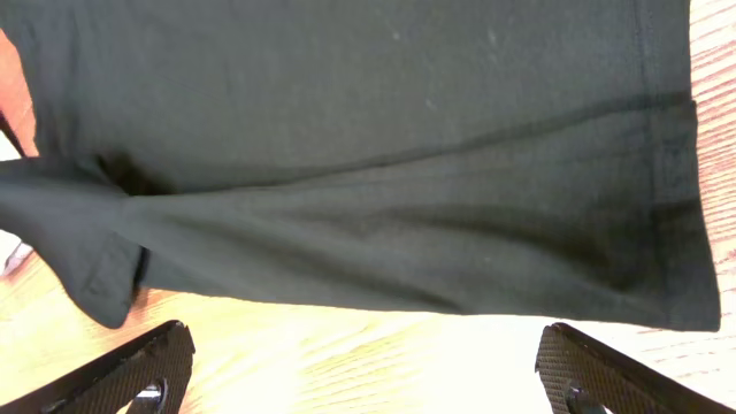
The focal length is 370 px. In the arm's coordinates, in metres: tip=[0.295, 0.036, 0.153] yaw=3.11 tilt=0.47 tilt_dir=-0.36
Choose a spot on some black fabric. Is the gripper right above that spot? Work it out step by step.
Black fabric: at (380, 154)
Spot straight below the gripper: (478, 197)
Gap right in the picture ≈ -0.069 m
Gap up in the picture ≈ 0.022 m
Picture right, in the arm's axes = (cos(yaw), sin(yaw)) = (cos(3.11), sin(3.11)) = (-1.000, 0.032)
Picture up, in the arm's axes = (-sin(yaw), cos(yaw)) = (-0.032, -1.000)
Move = gap right × picture right + gap up × picture up = -0.069 × (-1.000, 0.032) + 0.022 × (-0.032, -1.000) = (0.068, -0.024) m
Target = tip + move = (0.295, 0.036) + (0.068, -0.024) = (0.363, 0.012) m
Distance to move = √(0.068² + (-0.024)²) = 0.072 m
Lined up (within 0.02 m)? 0.072 ≥ 0.02, so no
